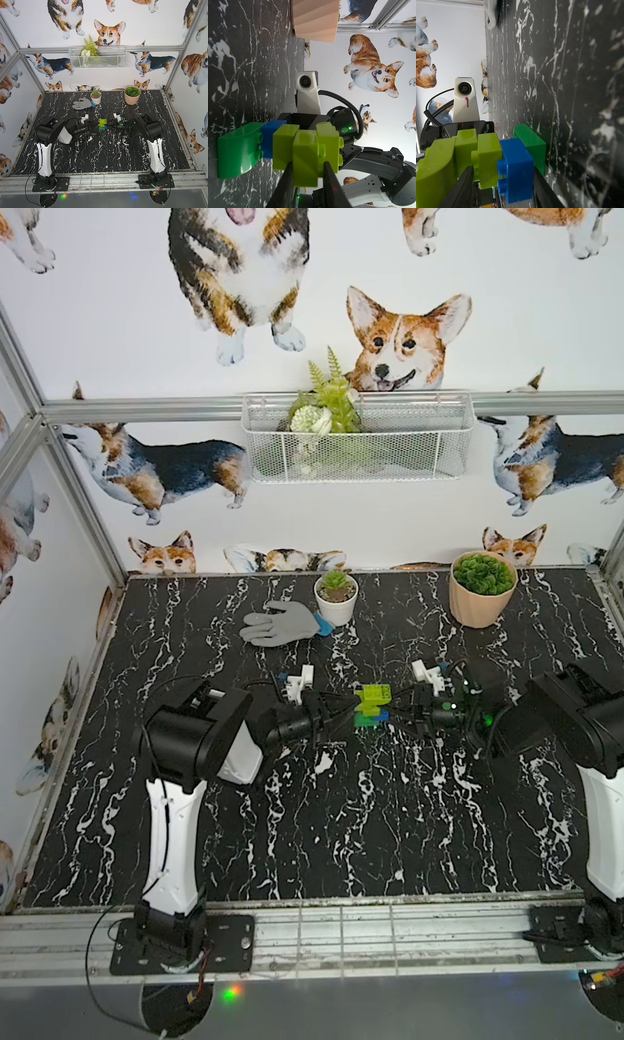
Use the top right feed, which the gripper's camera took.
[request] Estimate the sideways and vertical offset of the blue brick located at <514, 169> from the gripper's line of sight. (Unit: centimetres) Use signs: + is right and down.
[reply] (0.7, -2.0)
